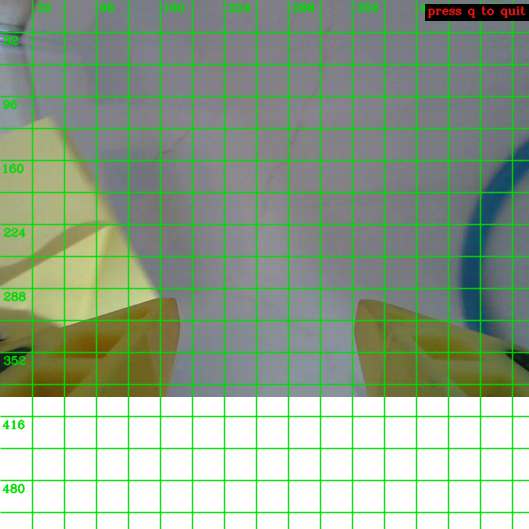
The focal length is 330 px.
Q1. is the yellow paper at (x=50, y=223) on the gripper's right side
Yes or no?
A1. no

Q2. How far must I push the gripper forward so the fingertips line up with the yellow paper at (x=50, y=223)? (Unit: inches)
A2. about 5.4 inches

